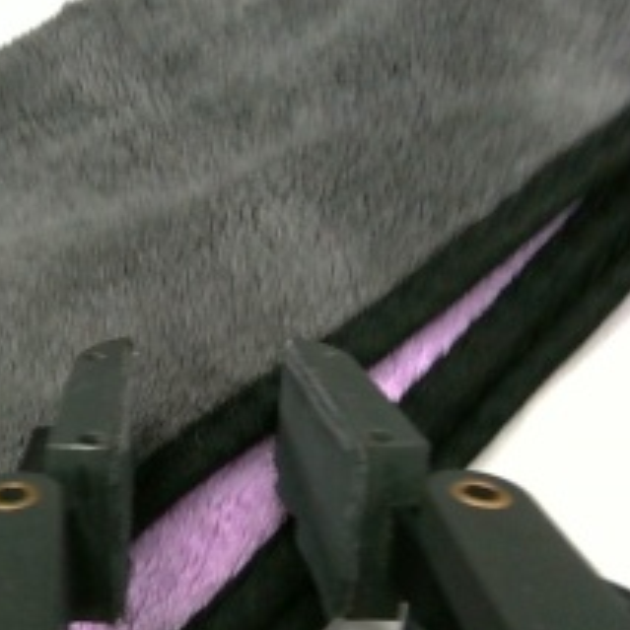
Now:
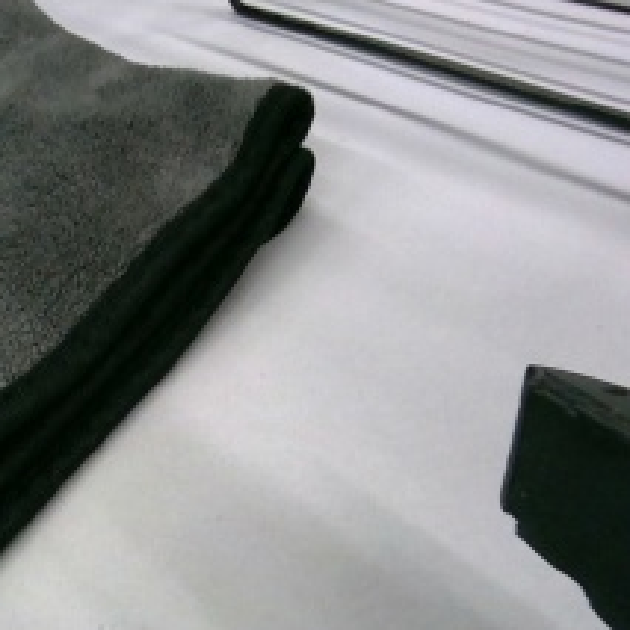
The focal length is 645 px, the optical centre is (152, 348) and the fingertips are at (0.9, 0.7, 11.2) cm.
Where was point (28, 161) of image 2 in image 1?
[336, 36]
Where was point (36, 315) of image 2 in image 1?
[357, 252]
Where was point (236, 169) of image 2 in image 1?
out of view
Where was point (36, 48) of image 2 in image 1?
out of view
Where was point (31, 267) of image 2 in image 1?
[353, 187]
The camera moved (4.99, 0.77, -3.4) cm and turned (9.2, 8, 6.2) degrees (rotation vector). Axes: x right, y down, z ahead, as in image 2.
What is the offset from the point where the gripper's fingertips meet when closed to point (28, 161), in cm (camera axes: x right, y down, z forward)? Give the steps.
In image 1: (336, 36)
Lens distortion: small
With the camera's turn undone = (336, 36) rotated by (-9.2, -8, -6.2) degrees = (207, 150)
Parallax in x = 207 - 28 = 179 px
Pixels from centre = 207 - 152 = 55 px
Depth = (focal length * move right - pixels from centre * move ahead) / parallax = (645 * 4.99 - 55 * (-3.4)) / 179 = (3218.55 - (-187)) / 179 = 3405.55 / 179 = 19.0 cm
Right of the camera = (x - centre x) * depth / focal length = (28 - 152) * 19.0 / 645 = -3.7 cm
Down from the camera = (y - centre y) * depth / focal length = (161 - 348) * 19.0 / 645 = -5.5 cm
From the fingertips = (right, down, depth) - fingertips = (-3.7, -5.5, 19.0) - (0.9, 0.7, 11.2) = (-4.6, -6.2, 7.8) cm
Would closing now pinch that exact spot? no
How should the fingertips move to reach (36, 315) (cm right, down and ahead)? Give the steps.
In image 1: (357, 252)
Lens distortion: small
With the camera's turn undone = (357, 252) rotated by (-9.2, -8, -6.2) degrees = (254, 342)
Parallax in x = 254 - 36 = 218 px
Pixels from centre = 254 - 152 = 102 px
Depth = (focal length * move right - pixels from centre * move ahead) / parallax = (645 * 4.99 - 102 * (-3.4)) / 218 = (3218.55 - (-346.8)) / 218 = 3565.35 / 218 = 16.4 cm
Right of the camera = (x - centre x) * depth / focal length = (36 - 152) * 16.4 / 645 = -2.9 cm
Down from the camera = (y - centre y) * depth / focal length = (315 - 348) * 16.4 / 645 = -0.8 cm
From the fingertips = (right, down, depth) - fingertips = (-2.9, -0.8, 16.4) - (0.9, 0.7, 11.2) = (-3.8, -1.5, 5.2) cm
Would closing now pinch that exact spot? no
